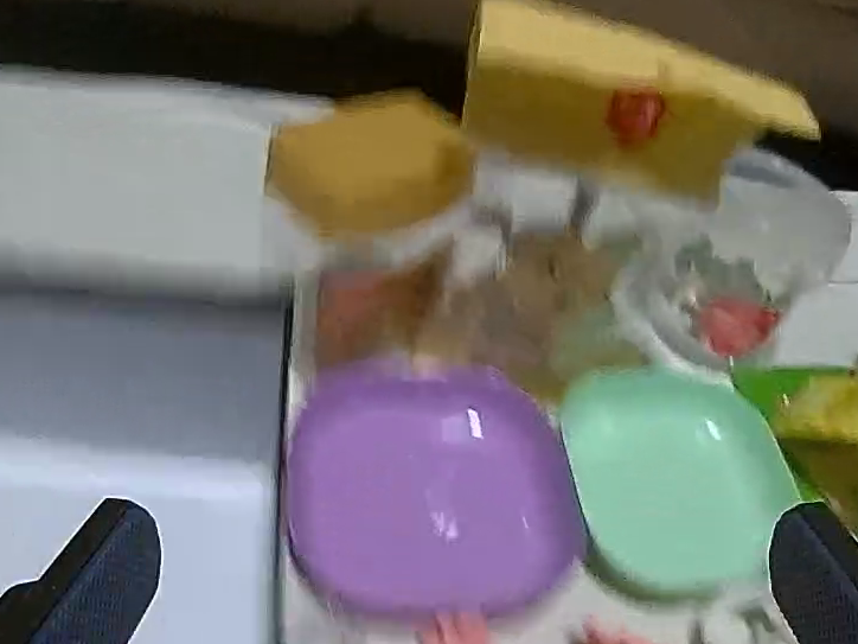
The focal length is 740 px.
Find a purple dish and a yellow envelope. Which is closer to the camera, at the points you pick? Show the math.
Purple dish: pixel (431, 496), depth ~ 32.2 cm
Yellow envelope: pixel (616, 100), depth ~ 27.6 cm
Compare the depths: 27.6 < 32.2
Closer: yellow envelope
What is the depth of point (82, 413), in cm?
26.3
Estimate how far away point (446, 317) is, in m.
0.360
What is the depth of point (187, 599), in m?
0.260
